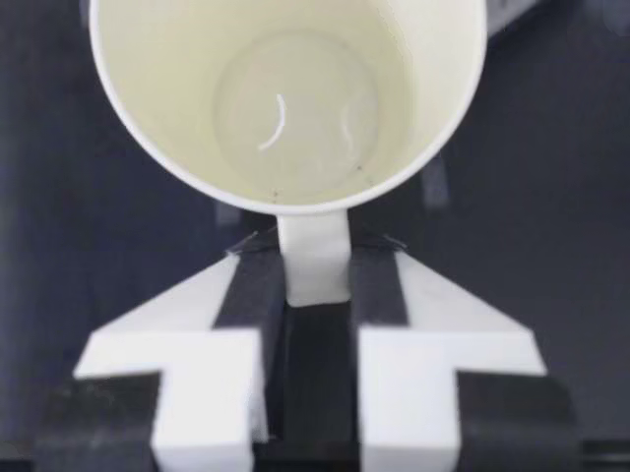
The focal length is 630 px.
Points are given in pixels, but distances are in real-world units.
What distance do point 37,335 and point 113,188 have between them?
0.07m

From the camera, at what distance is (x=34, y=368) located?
0.845 feet

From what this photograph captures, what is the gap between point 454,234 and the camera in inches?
10.70

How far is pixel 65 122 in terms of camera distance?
0.867 feet

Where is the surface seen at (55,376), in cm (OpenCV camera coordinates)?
(-10.6, 5.4, 25.8)

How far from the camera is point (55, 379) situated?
0.26 metres

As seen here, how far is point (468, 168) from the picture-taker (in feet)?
0.90

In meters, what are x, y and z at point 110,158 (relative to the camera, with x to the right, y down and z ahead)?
(-0.085, -0.037, 0.265)

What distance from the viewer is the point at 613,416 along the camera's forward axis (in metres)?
0.27

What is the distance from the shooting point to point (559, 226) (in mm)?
274

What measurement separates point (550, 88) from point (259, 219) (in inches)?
5.58

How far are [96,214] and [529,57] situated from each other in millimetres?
200

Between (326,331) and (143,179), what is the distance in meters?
0.10

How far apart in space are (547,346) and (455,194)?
0.08 metres

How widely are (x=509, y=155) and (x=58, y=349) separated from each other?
209 millimetres

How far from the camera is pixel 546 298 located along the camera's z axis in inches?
10.70

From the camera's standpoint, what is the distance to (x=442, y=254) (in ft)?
0.89

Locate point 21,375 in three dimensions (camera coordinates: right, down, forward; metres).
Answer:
(-0.119, 0.054, 0.257)
